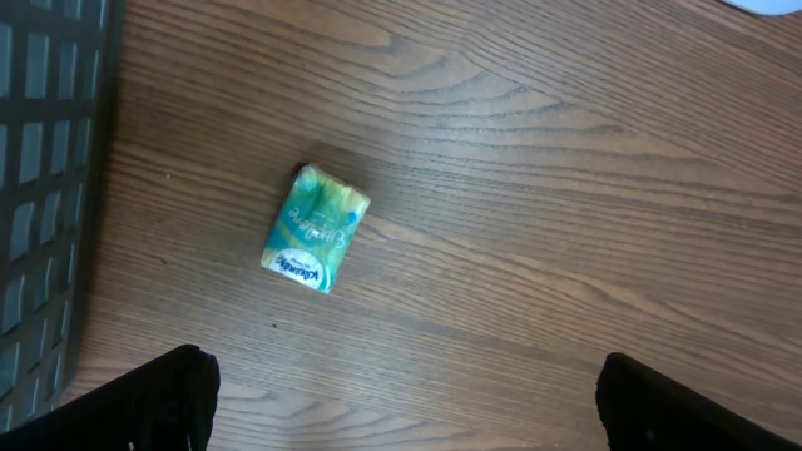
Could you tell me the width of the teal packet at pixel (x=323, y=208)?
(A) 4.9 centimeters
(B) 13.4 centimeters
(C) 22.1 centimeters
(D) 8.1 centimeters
A
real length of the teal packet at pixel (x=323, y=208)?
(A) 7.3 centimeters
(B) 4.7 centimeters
A
